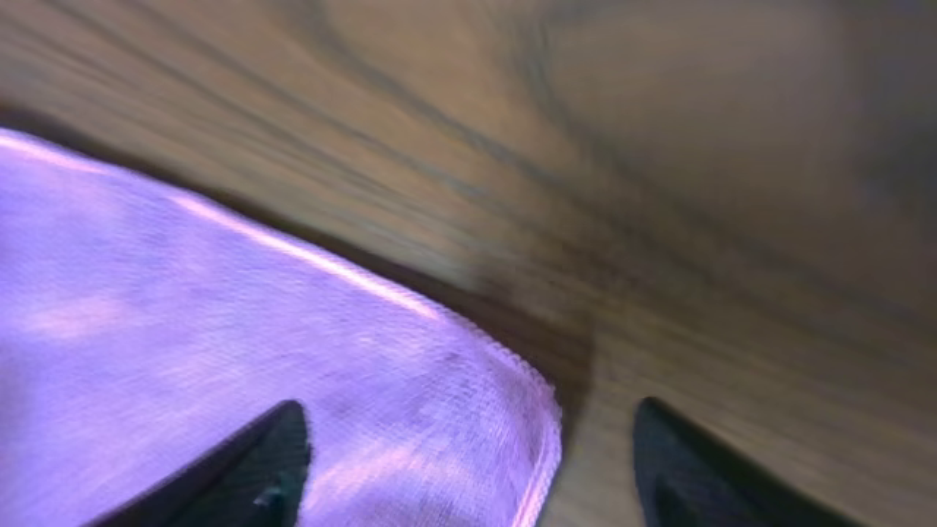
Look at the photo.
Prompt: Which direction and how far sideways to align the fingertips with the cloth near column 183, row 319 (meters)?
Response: 0.094 meters left.

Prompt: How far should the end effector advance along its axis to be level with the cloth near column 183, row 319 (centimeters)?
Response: The cloth near column 183, row 319: 6.2 centimeters.

